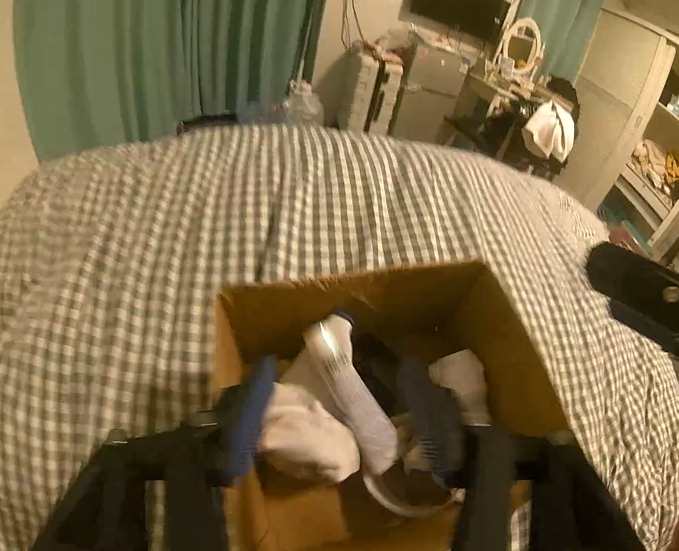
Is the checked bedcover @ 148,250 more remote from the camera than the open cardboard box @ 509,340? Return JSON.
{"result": true}

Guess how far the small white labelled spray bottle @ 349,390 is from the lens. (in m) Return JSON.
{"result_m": 0.205}

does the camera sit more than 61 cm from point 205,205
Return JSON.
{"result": false}

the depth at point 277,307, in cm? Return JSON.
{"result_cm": 20.9}

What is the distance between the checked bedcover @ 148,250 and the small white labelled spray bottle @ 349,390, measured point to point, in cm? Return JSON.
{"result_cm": 27.9}

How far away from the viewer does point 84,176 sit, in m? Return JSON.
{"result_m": 0.339}

